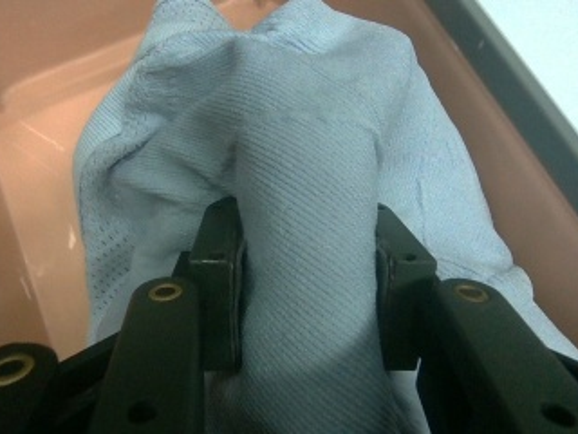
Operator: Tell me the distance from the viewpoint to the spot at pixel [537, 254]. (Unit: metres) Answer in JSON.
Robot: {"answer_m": 0.133}
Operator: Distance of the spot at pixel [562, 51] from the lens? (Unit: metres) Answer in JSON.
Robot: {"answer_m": 0.229}
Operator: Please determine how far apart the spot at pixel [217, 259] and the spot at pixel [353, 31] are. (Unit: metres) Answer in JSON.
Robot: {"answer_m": 0.086}
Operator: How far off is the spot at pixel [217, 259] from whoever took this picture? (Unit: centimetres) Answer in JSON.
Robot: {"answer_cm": 7.6}
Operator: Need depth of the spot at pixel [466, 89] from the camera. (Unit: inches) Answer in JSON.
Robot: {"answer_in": 5.2}
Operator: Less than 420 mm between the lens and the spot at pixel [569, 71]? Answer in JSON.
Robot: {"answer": true}
